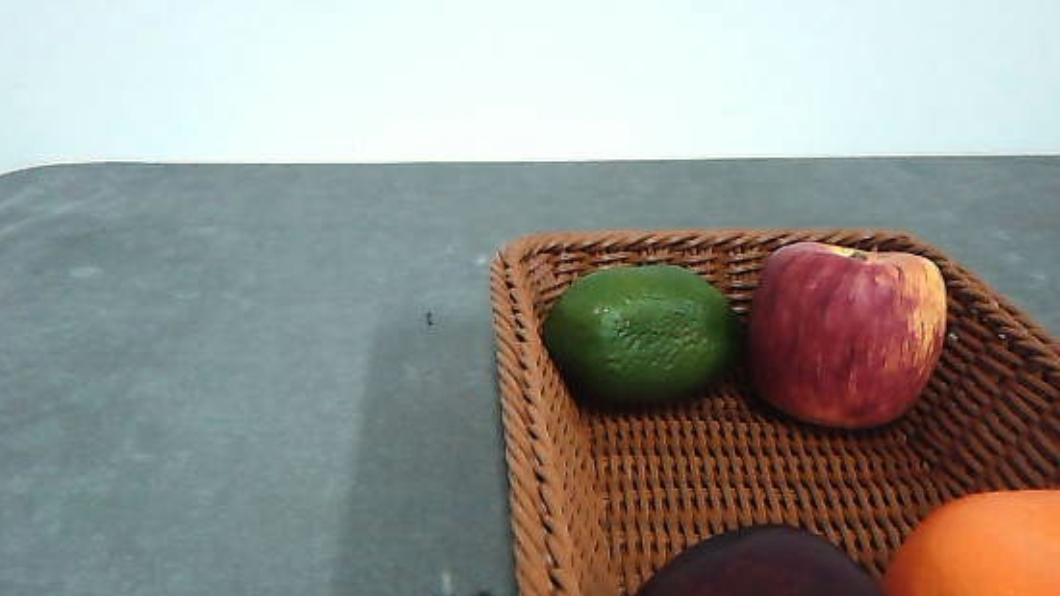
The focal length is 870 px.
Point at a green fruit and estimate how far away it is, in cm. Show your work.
Location: (633, 335)
Endpoints: (634, 268), (646, 400)
Size in the image = √((646 − 634)² + (400 − 268)²) = 133 px
Real size ≈ 5.4 cm
Distance = focal length × real size / size in the image = 870 × 5.4 / 133 = 35.3 cm
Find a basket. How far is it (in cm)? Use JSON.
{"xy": [612, 491], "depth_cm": 32.4}
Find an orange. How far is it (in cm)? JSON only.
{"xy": [972, 581], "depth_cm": 20.9}
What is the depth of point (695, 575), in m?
0.205
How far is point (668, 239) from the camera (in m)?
0.397
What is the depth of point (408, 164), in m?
0.726
